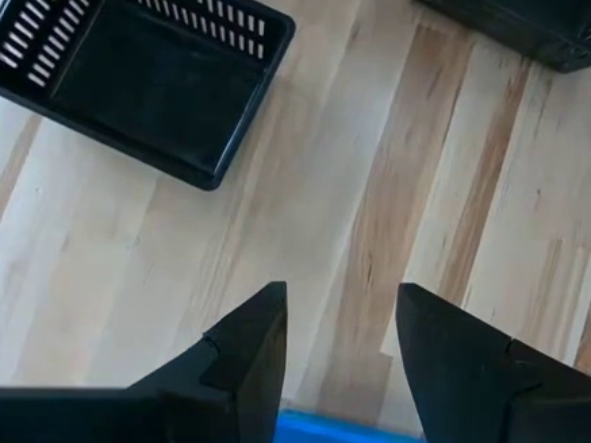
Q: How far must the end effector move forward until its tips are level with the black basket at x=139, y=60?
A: 9.0 inches
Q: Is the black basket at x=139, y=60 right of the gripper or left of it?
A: left
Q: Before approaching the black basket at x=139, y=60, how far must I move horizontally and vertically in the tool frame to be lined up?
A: left: 5.1 inches, up: 2.5 inches
